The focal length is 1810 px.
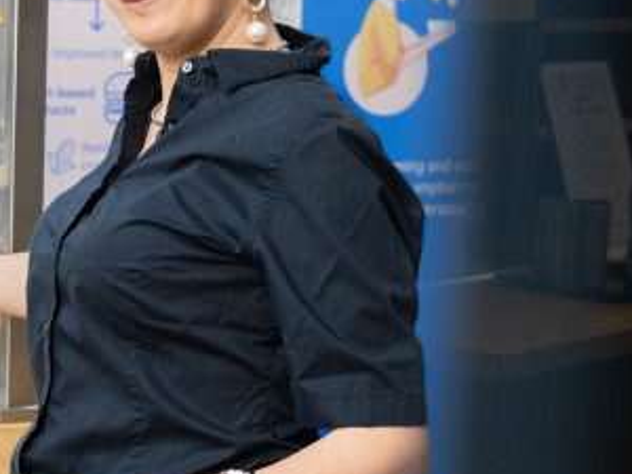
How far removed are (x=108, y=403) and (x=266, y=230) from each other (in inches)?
10.2

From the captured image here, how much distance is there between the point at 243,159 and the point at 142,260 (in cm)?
14

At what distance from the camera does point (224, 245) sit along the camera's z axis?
1686 mm

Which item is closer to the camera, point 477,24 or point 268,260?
point 477,24

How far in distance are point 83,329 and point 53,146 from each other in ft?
5.39

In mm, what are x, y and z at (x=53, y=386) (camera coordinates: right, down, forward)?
(-264, 151, 1813)

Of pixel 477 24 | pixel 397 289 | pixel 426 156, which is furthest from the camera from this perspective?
pixel 397 289

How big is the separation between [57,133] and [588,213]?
3.03m

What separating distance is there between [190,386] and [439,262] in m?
1.30

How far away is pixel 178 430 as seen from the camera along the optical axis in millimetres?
1745

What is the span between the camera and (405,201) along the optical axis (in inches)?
65.8

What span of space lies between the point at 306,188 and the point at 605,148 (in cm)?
125

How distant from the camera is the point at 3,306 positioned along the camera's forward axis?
89.3 inches

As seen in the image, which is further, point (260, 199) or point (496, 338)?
point (260, 199)

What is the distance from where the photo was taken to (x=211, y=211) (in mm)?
1692

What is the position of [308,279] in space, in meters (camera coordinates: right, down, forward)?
(-0.01, 0.04, 1.60)

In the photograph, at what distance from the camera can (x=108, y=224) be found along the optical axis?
1753 mm

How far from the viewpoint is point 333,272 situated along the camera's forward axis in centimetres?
159

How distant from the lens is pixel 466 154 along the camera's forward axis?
424mm

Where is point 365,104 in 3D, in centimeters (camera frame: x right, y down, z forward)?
(10, -27, 373)

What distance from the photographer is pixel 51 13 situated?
3358mm

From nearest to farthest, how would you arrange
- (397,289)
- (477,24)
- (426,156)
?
(477,24) → (426,156) → (397,289)

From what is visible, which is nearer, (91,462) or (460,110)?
(460,110)
